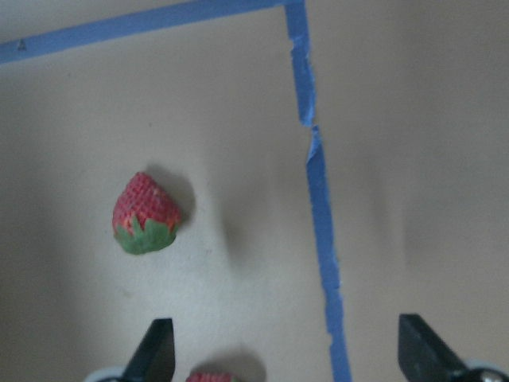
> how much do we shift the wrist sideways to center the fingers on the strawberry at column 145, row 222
6cm to the left.
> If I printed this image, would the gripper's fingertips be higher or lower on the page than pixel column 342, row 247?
Lower.
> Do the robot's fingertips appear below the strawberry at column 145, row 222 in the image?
Yes.
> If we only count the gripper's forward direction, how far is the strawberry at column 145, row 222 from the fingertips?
1cm.
